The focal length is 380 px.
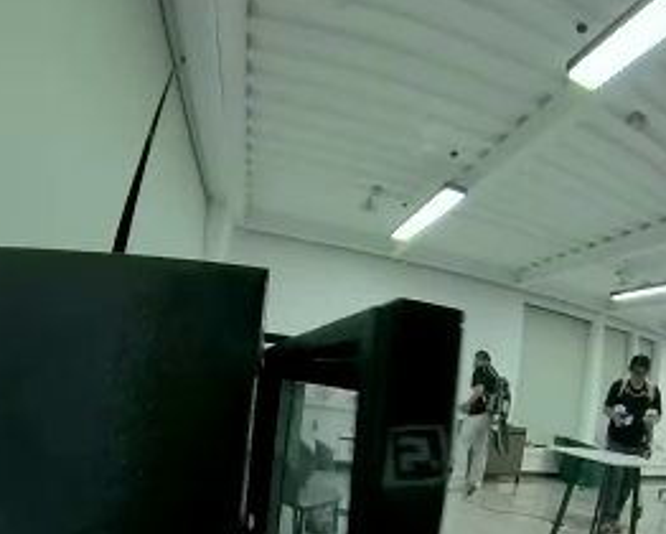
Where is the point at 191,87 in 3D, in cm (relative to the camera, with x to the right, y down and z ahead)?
(-82.4, -111.3, 227.8)

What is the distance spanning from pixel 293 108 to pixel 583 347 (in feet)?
15.596

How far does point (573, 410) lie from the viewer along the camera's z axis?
14.811ft

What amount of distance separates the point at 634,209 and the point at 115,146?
402.5 centimetres

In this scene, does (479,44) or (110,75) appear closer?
(110,75)

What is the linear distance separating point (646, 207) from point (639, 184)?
42.4cm

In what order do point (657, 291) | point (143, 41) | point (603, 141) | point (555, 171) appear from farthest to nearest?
1. point (657, 291)
2. point (555, 171)
3. point (603, 141)
4. point (143, 41)

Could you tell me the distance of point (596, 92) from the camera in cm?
197.2

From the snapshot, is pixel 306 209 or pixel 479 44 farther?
pixel 306 209

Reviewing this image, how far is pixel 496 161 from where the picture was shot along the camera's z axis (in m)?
2.897

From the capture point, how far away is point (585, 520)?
2.782 metres

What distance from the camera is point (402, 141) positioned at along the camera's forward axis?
10.121 feet

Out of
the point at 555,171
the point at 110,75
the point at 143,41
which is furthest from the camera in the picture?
the point at 555,171

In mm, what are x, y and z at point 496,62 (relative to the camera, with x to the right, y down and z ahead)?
(934, -1233, 2175)

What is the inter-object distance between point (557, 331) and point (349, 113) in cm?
398.8

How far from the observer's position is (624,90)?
205.2 cm

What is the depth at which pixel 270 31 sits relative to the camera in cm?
220.8

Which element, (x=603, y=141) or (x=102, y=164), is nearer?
(x=102, y=164)

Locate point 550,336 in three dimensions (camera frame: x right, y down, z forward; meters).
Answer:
(2.926, 0.811, 4.767)

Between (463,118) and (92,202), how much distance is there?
7.795 ft

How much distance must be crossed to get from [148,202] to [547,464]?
5.774m

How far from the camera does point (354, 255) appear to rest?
4.720 metres

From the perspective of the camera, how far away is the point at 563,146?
8.903ft
